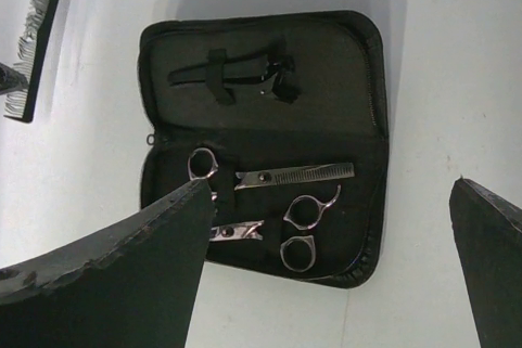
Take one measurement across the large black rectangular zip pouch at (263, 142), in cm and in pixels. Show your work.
Actual size ≈ 18.6 cm
Endpoints: (261, 17), (267, 273)
Size in the image = √((267 - 261)² + (273 - 17)²) = 256 px
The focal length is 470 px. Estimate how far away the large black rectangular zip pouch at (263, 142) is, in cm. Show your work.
Distance = focal length · actual size / size in the image = 470 · 18.6 / 256 = 34.1 cm
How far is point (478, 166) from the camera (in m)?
0.301
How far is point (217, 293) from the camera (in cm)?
37.0
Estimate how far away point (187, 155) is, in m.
0.390
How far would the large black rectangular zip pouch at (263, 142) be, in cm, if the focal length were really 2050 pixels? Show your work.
Distance = focal length · actual size / size in the image = 2050 · 18.6 / 256 = 148.9 cm
